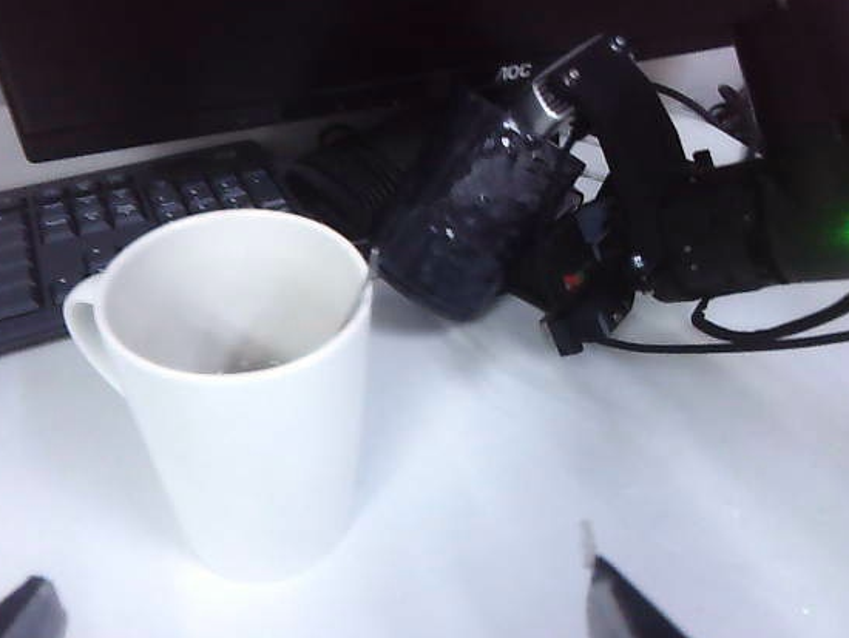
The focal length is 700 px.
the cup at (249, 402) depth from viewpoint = 19.5cm
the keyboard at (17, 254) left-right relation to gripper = left
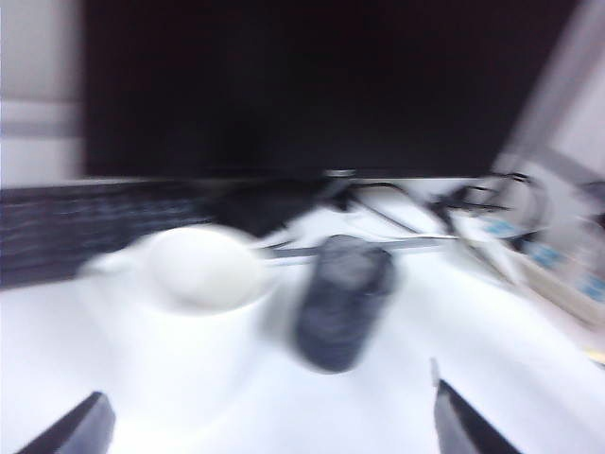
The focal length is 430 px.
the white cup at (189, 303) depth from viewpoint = 31.8cm
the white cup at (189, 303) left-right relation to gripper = left
